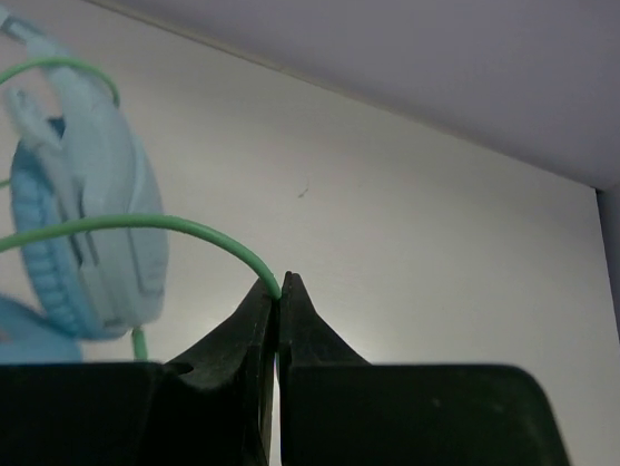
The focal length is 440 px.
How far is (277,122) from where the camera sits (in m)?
0.589

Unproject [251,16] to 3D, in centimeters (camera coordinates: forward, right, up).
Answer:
(58.9, -8.0, 29.4)

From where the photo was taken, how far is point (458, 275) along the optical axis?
55.1 cm

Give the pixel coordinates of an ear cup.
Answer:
(109,267)

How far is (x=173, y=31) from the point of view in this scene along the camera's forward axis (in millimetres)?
614

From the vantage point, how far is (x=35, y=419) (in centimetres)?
3.0

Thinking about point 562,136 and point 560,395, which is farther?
point 562,136

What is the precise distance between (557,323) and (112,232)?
0.550 m

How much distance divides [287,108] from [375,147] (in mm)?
133

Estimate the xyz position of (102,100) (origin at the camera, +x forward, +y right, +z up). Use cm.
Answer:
(20.3, -9.8, 6.3)

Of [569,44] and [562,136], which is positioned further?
[562,136]

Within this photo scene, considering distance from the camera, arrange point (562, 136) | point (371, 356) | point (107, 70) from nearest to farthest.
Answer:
point (371, 356) → point (107, 70) → point (562, 136)

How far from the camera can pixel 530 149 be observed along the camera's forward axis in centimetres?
68.7

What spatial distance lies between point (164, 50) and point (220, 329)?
0.596 m

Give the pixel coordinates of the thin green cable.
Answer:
(161,220)

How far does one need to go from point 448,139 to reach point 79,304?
58.7cm

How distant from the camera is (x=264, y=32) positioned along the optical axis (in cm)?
60.6

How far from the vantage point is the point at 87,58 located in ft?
1.811

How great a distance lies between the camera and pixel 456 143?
664mm
